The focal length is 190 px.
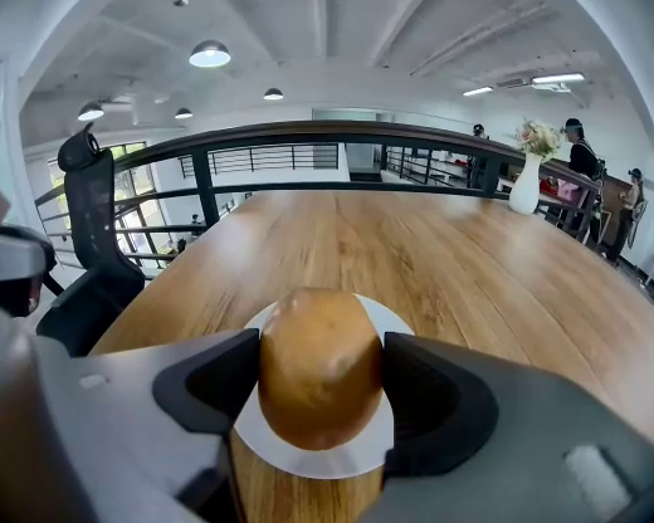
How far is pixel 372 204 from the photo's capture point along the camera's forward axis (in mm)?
476

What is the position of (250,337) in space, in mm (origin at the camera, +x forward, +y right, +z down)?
(84, -35, 37)

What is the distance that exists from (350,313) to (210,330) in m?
0.145

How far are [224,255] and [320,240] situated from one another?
153 mm

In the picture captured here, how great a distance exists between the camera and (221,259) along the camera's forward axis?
10.23 inches

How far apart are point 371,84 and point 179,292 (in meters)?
6.310

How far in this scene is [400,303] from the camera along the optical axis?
0.200m

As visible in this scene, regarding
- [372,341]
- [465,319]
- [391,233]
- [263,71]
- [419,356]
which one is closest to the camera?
[419,356]

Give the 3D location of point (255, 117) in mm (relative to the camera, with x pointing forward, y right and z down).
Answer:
(4283, -2010, -4044)

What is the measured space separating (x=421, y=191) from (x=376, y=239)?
1.720 feet

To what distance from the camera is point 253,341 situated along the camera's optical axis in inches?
3.41

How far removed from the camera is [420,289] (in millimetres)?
216

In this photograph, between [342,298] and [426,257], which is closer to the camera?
[342,298]

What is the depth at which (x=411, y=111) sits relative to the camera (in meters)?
4.248

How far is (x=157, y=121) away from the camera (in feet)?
10.481

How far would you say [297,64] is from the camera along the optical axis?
3.373 m

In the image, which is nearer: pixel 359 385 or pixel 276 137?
pixel 359 385

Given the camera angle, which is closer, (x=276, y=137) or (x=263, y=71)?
(x=276, y=137)

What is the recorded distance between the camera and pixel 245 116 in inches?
165.69

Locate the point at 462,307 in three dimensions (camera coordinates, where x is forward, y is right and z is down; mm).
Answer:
(190, 152, 54)

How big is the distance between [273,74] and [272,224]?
5.839 meters

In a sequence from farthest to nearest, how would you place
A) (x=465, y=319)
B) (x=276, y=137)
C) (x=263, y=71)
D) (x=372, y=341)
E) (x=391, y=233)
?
(x=263, y=71) > (x=276, y=137) > (x=391, y=233) > (x=465, y=319) > (x=372, y=341)

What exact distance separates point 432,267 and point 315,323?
0.732ft
